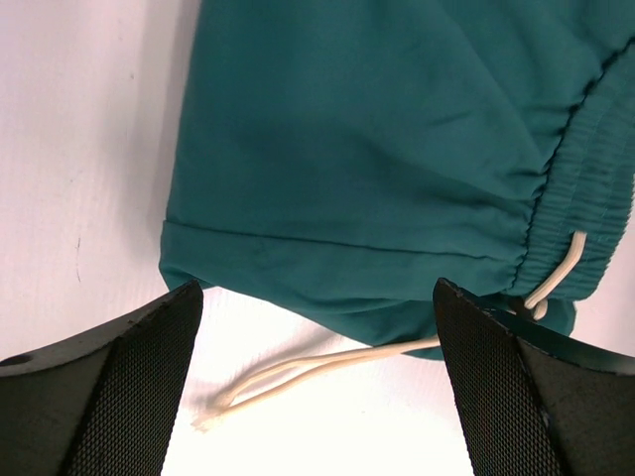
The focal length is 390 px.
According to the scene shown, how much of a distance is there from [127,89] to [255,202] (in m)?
0.091

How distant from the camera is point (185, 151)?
0.196 m

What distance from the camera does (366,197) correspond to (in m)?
0.212

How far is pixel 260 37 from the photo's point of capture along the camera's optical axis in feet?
0.613

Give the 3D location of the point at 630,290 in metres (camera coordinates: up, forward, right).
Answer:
(-0.030, 0.292, 0.242)

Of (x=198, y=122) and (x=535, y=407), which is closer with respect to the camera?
(x=535, y=407)

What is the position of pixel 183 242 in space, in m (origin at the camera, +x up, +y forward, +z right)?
(0.004, 0.198, -0.068)

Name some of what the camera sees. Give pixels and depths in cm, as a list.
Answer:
- shorts [377, 150]: 20.9 cm

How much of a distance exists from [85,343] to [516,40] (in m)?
0.241

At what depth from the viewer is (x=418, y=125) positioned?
0.205 meters

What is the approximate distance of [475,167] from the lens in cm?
21.6

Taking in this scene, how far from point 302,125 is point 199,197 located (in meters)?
0.065

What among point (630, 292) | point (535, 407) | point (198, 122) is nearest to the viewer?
point (535, 407)

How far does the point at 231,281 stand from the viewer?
20.4cm

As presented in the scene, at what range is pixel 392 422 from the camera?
284 mm

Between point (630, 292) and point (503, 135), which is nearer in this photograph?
point (503, 135)

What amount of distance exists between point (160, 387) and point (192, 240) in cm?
10.1

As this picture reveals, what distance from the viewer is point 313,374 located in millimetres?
260
